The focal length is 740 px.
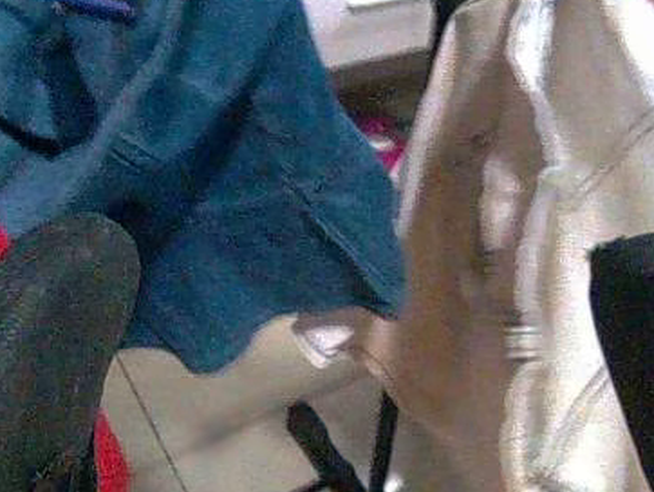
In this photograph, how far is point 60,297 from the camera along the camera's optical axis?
7.6cm

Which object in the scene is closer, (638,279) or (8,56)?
(638,279)

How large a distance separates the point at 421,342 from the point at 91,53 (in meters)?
0.22

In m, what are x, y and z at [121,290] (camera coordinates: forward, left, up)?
(0.093, 0.026, -0.006)

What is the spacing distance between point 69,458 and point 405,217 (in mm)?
310

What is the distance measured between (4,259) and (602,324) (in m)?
0.07

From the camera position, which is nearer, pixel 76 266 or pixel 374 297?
pixel 76 266

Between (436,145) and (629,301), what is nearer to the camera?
(629,301)

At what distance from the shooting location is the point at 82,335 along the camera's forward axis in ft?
0.27

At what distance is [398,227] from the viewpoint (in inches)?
14.58

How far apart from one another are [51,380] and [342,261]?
0.29m

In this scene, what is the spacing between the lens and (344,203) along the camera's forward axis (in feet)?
1.14

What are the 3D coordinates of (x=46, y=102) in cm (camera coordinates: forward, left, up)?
(31.0, 12.1, 6.2)

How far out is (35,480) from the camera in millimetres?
71

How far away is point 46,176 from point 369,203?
5.76 inches

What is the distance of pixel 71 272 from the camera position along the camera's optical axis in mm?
80

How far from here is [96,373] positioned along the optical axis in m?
0.09

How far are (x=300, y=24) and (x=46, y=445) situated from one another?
252mm

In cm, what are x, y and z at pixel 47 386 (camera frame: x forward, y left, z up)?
(7.3, 2.8, -1.4)

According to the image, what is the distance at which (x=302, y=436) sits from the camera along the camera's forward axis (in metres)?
1.08

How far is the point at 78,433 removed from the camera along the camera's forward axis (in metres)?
0.08
